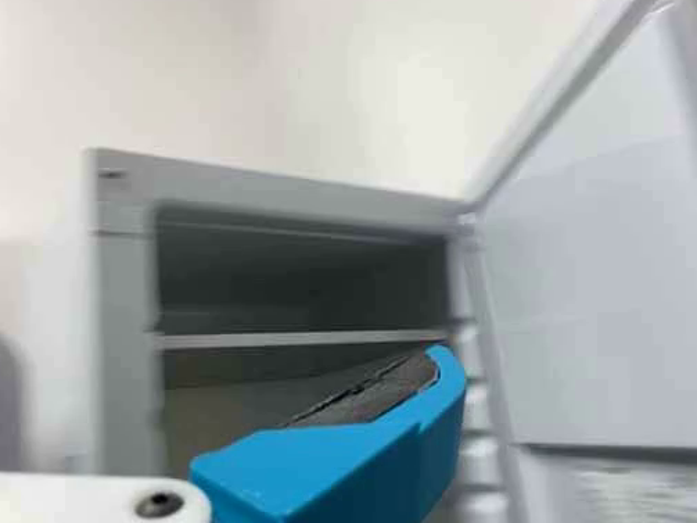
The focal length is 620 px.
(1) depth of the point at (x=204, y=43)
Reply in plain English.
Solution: From the lens, the point at (x=204, y=43) is about 76.4cm away.
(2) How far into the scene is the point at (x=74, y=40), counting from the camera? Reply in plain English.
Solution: The estimated depth of the point at (x=74, y=40) from the camera is 69.6cm.
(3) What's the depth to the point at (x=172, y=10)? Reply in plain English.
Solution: Seen from the camera, the point at (x=172, y=10) lies at a depth of 76.0cm.
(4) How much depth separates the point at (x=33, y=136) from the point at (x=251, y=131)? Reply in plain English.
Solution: Relative to the camera, the point at (x=251, y=131) is deeper than the point at (x=33, y=136) by 11.0cm.
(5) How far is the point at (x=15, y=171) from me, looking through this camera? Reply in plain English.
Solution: The distance from the camera to the point at (x=15, y=171) is 62.9cm.
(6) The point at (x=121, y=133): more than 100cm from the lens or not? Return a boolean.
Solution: False
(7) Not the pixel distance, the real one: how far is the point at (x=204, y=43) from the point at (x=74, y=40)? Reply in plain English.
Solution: The estimated distance from the point at (x=74, y=40) to the point at (x=204, y=43) is 14.4cm.
